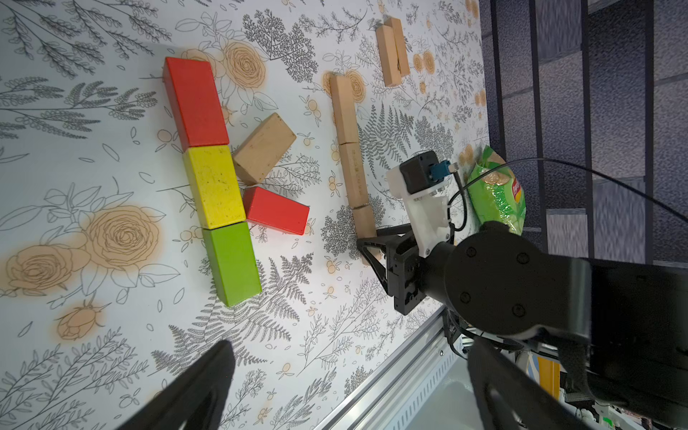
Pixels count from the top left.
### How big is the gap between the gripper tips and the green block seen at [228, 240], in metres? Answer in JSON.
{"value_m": 0.141}

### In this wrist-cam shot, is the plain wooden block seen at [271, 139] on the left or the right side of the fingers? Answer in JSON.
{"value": "left"}

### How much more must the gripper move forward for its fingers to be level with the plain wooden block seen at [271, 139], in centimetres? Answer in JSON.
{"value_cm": 16.2}

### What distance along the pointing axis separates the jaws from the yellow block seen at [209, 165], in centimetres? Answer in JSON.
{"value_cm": 12.0}

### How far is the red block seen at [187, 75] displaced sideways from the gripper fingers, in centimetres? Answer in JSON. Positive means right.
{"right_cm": -11.8}

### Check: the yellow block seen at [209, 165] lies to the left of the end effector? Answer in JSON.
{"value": true}

